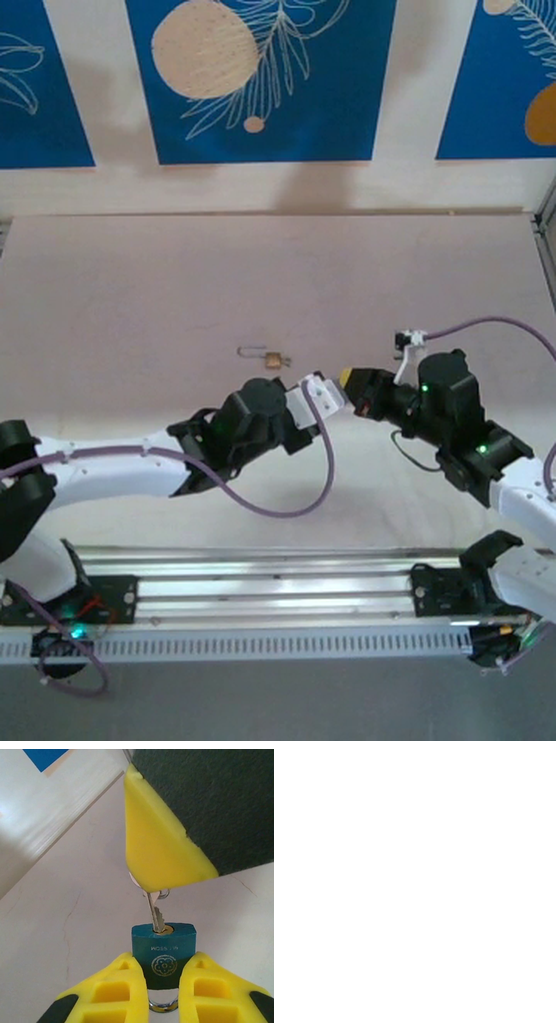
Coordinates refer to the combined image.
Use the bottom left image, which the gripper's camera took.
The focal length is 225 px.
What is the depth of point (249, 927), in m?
0.244
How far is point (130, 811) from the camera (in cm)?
6.1
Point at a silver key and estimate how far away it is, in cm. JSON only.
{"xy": [155, 913], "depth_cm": 8.7}
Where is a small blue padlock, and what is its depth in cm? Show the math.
Pixel: (163, 948)
Opposite edges: (135, 957), (193, 955)
Size in pixels = √((193 - 135)² + (957 - 955)²) = 58 px
Actual size ≈ 2.3 cm
Depth = focal length × actual size / size in pixels = 225 × 2.3 / 58 = 8.9 cm
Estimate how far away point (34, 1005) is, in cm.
28.9
